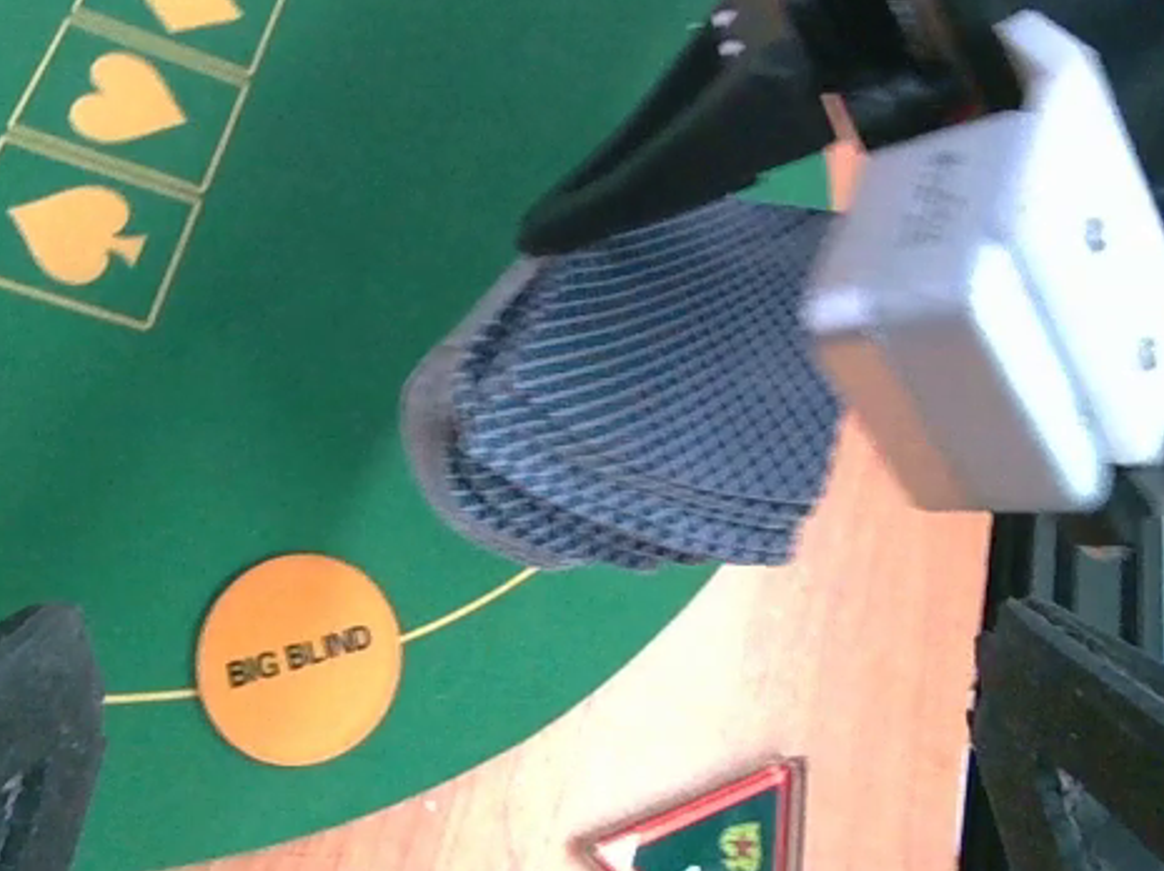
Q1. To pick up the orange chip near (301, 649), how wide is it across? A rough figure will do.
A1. About 5 cm

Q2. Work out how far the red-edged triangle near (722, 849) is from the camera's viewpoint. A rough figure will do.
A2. About 26 cm

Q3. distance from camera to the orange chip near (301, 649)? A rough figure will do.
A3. About 24 cm

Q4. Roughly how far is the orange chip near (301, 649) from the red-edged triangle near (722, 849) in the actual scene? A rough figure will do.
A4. About 12 cm

